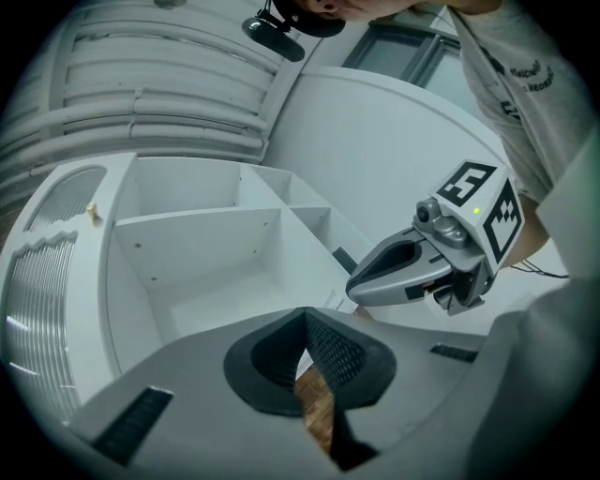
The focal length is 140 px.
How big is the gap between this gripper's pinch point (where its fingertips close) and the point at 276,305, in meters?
0.37

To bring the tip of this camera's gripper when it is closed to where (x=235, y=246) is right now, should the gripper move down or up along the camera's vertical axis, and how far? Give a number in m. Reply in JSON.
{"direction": "up", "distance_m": 0.031}

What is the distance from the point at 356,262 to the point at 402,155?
653 mm

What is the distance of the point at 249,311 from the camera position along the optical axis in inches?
14.89

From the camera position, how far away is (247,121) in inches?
32.51

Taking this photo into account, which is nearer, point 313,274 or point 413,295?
point 413,295

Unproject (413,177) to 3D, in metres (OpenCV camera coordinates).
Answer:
(0.602, -0.329, 0.617)

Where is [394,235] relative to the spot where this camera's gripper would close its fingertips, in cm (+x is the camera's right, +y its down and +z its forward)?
(11.2, -5.7, 5.7)

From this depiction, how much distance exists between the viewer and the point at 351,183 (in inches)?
33.83

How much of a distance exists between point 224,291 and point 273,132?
1478 mm

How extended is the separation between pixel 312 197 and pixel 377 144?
53.8cm

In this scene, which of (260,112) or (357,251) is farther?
(260,112)

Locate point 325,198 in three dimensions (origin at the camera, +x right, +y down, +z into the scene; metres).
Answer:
(0.170, -0.292, 1.001)

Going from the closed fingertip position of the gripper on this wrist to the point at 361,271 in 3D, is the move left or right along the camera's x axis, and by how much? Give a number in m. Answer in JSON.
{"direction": "right", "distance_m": 0.059}

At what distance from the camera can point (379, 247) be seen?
0.553 ft

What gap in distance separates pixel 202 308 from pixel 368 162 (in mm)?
1037

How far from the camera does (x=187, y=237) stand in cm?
25.6

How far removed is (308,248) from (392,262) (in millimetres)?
231

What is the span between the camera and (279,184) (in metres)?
0.72

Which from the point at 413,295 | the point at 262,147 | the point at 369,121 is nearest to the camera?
the point at 413,295

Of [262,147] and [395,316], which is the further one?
[262,147]

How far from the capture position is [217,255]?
364 millimetres

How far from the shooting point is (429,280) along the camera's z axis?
9.1 cm

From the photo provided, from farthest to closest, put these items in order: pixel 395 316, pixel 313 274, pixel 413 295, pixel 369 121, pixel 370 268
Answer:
pixel 369 121 → pixel 395 316 → pixel 313 274 → pixel 370 268 → pixel 413 295

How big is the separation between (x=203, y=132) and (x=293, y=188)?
76.0 centimetres

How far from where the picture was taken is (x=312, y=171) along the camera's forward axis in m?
1.02

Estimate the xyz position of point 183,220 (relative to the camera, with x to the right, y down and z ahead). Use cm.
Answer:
(-22.9, -3.4, 22.6)
